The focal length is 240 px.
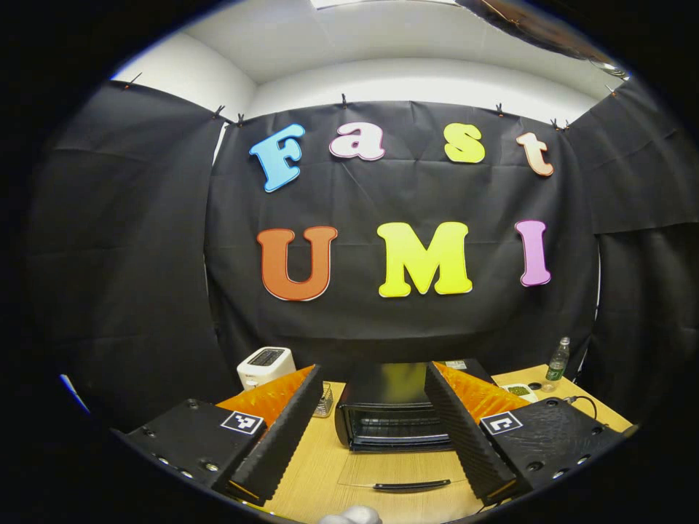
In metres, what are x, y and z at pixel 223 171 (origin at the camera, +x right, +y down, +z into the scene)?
(-0.581, -0.457, 0.860)

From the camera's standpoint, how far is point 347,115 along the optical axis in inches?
34.64

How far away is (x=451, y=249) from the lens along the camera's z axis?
757 millimetres

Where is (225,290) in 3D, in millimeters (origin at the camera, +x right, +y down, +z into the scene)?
(-498, 124, 826)

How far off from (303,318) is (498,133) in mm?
1238

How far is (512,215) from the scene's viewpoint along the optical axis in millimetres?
728

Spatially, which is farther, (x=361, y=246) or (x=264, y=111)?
(x=264, y=111)

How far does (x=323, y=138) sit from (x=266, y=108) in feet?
1.849

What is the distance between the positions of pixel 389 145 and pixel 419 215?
1.238 ft

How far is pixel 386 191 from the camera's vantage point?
82.1 centimetres

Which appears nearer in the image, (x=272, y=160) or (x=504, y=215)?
(x=504, y=215)

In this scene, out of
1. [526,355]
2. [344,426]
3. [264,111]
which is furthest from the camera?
[264,111]

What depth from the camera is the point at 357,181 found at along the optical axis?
2.745 feet

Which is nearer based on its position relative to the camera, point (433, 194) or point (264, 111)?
point (433, 194)

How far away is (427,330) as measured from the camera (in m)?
0.739

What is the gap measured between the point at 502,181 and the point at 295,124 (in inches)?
37.91

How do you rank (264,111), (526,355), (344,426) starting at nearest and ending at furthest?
(344,426) → (526,355) → (264,111)

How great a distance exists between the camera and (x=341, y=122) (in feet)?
2.890

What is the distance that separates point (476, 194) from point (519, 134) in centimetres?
50.1

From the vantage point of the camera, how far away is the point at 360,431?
0.398 m

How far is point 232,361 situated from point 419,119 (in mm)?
1465

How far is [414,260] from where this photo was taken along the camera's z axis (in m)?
0.772

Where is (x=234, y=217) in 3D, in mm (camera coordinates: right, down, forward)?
(-471, -202, 851)
